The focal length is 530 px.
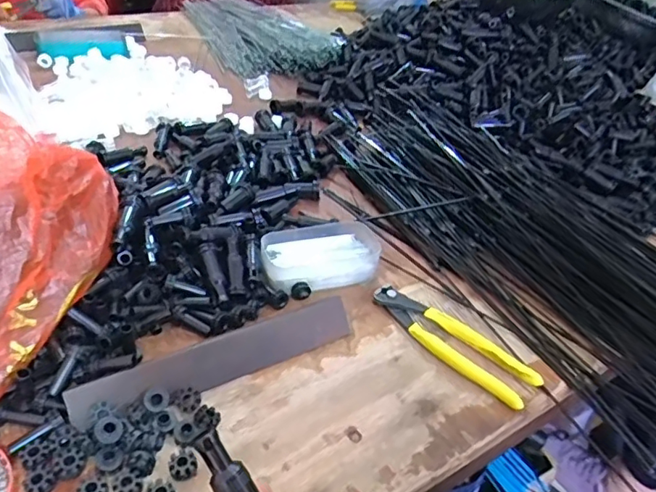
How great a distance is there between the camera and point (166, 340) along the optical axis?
0.47 m

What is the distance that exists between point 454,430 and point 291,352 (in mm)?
152

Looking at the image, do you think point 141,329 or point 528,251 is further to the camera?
point 528,251

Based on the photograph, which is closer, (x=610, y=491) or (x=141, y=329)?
(x=141, y=329)

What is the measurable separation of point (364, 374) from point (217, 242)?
7.70 inches

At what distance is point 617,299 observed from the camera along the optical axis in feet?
1.74

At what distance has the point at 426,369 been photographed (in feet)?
1.57

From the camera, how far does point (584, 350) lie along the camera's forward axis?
506mm

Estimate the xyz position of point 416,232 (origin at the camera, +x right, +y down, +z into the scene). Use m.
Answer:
(0.106, -0.015, 0.639)

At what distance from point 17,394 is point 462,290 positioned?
0.42 metres

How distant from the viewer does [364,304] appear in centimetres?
53.7

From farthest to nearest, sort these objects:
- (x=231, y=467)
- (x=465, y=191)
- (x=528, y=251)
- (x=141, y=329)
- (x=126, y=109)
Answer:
1. (x=126, y=109)
2. (x=465, y=191)
3. (x=528, y=251)
4. (x=141, y=329)
5. (x=231, y=467)

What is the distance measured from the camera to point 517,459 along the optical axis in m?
0.98

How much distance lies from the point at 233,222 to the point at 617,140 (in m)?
0.60

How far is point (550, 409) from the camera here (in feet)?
1.50

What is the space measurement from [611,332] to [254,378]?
34.3 centimetres

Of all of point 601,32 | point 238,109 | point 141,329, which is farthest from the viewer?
point 601,32

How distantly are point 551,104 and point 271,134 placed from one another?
0.46m

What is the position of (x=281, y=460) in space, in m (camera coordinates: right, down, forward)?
(-0.034, 0.158, 0.388)

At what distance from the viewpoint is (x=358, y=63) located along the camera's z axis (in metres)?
1.04

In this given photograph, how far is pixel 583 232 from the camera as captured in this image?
596 millimetres

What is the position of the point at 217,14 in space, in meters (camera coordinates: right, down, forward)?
(-0.259, -0.544, 1.259)
